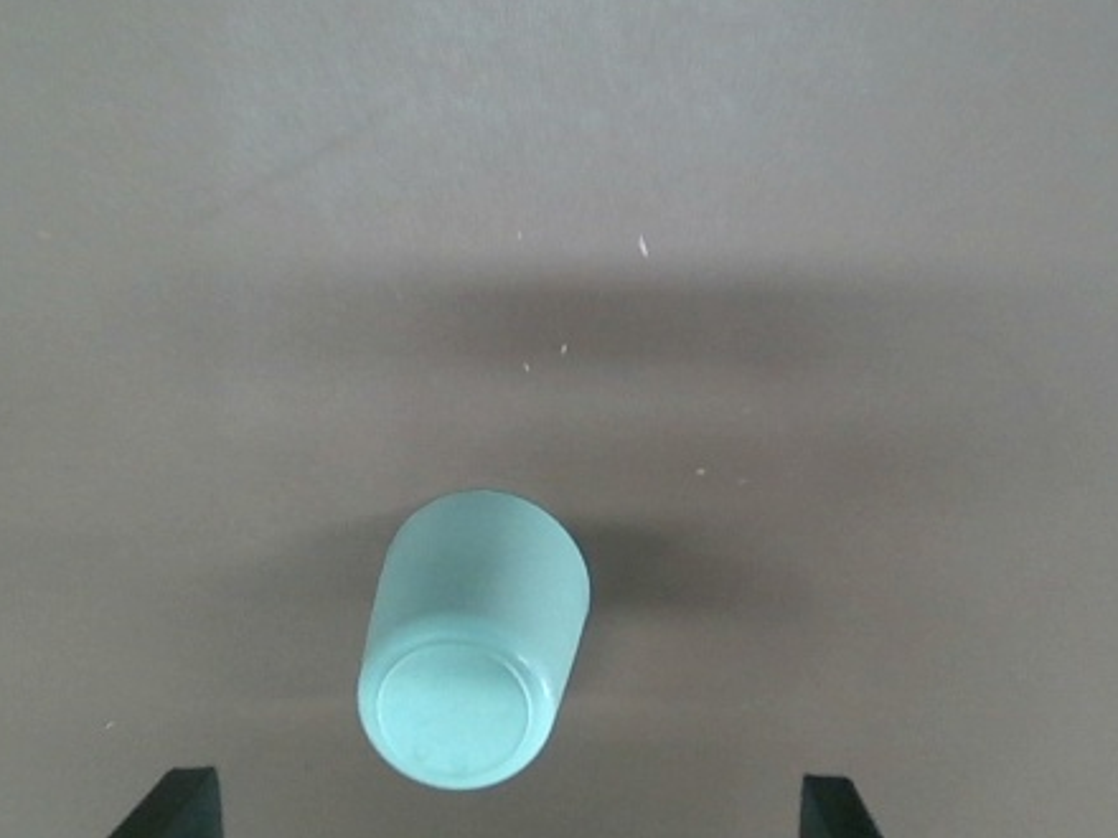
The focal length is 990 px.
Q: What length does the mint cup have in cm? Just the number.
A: 9.9
